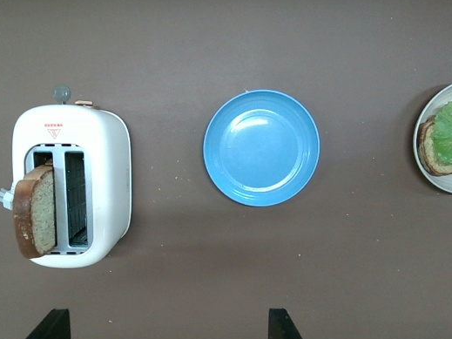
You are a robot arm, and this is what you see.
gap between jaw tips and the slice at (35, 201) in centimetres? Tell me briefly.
28.8 centimeters.

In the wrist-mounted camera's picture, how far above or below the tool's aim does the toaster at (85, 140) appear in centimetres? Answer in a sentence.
The toaster at (85, 140) is 10.0 centimeters up.

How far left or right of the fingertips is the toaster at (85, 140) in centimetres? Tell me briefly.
12.8 centimeters left to line up with the toaster at (85, 140).

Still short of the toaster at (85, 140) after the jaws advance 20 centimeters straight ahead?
yes

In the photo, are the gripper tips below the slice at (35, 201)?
Yes.

